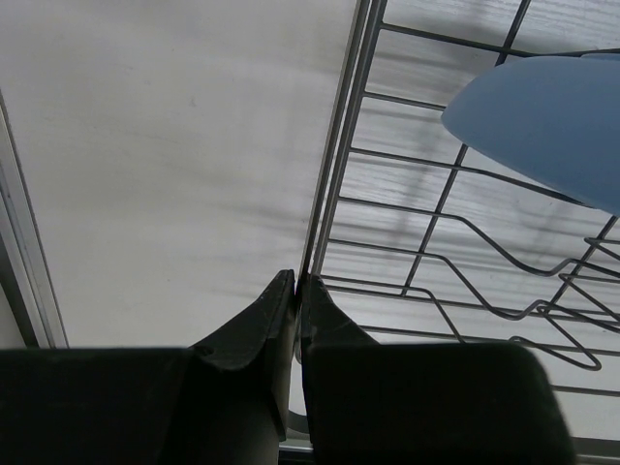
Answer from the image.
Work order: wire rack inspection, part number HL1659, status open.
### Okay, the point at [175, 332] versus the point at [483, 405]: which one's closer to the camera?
The point at [483, 405]

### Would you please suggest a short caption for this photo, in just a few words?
Blue object on a wire rack

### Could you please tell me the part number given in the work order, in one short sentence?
The part number is HL1659.

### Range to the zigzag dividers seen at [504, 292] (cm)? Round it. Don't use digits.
Twenty-nine centimetres

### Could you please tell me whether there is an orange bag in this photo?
No, there isn't.

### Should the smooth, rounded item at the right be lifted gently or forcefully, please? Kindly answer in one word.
Gently

